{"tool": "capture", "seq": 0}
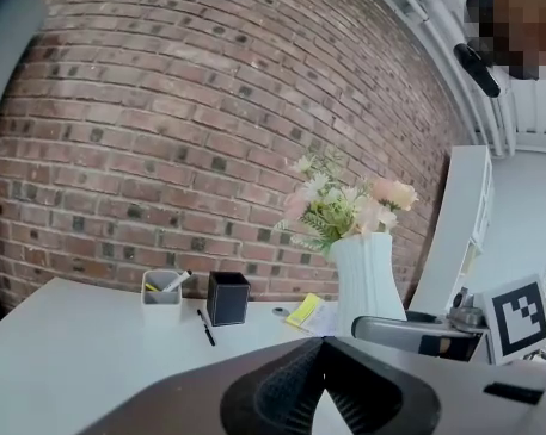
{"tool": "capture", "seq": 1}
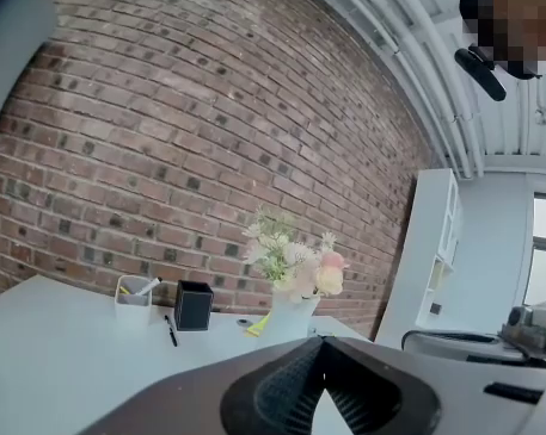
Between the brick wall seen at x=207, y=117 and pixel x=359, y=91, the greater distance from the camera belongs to pixel x=359, y=91.
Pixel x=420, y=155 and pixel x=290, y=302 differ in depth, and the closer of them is pixel x=290, y=302.
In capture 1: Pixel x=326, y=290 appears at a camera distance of 20.1 centimeters.
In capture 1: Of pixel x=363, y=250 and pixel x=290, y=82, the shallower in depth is pixel x=290, y=82.
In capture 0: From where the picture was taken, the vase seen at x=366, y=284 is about 14.9 centimeters away.
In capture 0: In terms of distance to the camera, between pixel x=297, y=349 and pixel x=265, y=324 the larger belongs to pixel x=265, y=324.
